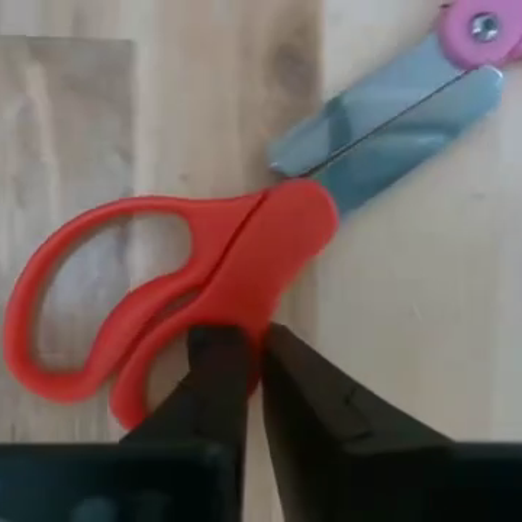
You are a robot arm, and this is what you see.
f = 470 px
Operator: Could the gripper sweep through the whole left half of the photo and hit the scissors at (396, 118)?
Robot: No
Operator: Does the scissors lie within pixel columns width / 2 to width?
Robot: Yes
